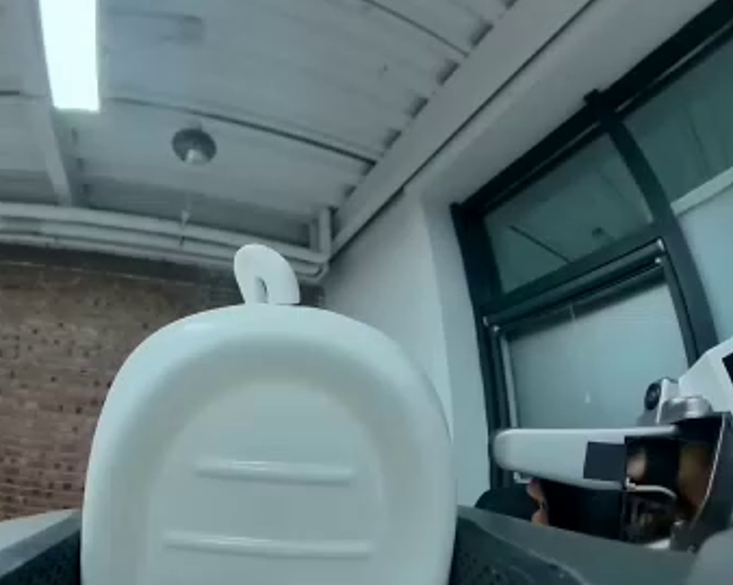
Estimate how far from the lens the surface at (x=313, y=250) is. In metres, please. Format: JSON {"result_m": 2.11}
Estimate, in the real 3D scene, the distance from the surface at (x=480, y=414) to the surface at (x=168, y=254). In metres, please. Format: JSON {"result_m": 1.97}
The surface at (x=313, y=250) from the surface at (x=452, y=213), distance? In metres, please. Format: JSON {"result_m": 0.85}
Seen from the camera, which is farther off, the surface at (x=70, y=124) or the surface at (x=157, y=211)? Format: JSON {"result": "surface at (x=157, y=211)"}
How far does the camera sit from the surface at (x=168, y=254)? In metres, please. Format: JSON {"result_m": 1.83}
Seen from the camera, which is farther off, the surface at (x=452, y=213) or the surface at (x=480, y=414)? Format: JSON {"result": "surface at (x=452, y=213)"}
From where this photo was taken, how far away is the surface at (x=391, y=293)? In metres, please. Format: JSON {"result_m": 1.86}
